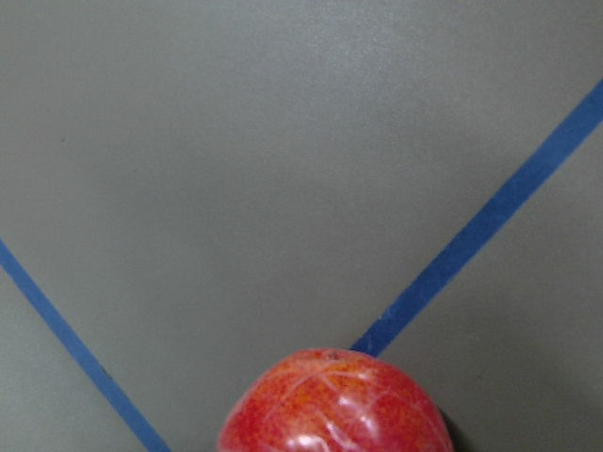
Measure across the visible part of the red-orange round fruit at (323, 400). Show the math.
Physical size ~ 6.3 cm
Edges: (240, 400), (430, 400)
Apparent size = 430 - 240 = 190 px
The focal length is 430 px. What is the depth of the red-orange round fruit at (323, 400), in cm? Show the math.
Distance from the camera = focal length * physical size / apparent size = 430 * 6.3 / 190 = 14.3 cm
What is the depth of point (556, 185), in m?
0.157
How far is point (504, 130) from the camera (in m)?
0.163
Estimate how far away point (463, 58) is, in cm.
16.9
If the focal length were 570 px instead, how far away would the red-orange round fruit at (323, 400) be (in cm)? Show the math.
Distance from the camera = focal length * physical size / apparent size = 570 * 6.3 / 190 = 18.9 cm
